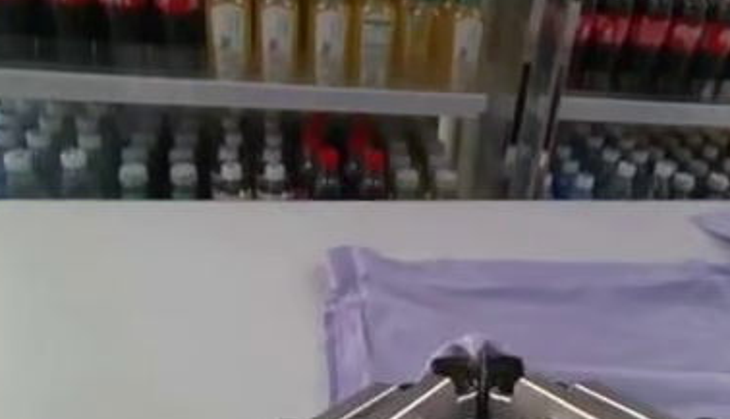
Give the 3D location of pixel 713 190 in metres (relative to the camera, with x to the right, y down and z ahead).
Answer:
(0.683, -0.038, 1.169)

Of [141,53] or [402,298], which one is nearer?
[402,298]

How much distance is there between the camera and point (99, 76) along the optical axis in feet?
3.028

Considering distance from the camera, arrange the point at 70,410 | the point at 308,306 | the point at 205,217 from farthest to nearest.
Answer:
the point at 205,217 → the point at 308,306 → the point at 70,410

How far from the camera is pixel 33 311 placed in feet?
1.248

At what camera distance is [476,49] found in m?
0.994

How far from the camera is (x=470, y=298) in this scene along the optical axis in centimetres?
41.8

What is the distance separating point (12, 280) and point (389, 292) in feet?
0.737

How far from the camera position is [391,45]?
99.5 cm

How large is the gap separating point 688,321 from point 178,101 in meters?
0.779

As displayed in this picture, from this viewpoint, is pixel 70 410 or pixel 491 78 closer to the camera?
pixel 70 410

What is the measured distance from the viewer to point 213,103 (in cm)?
97.4

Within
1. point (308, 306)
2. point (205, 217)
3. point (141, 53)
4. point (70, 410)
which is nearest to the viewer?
point (70, 410)

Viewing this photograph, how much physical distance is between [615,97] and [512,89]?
235mm

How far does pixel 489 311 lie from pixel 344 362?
0.109 m

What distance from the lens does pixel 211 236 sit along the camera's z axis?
18.19 inches

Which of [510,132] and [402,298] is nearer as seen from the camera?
[402,298]

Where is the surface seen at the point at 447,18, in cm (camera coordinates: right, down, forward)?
(13.0, -29.9, 98.4)

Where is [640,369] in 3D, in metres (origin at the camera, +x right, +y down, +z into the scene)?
(0.161, 0.094, 0.355)

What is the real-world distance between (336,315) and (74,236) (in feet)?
0.633

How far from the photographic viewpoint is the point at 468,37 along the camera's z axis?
38.87 inches

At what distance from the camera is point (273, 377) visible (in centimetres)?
34.6

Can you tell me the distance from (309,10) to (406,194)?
1.087ft
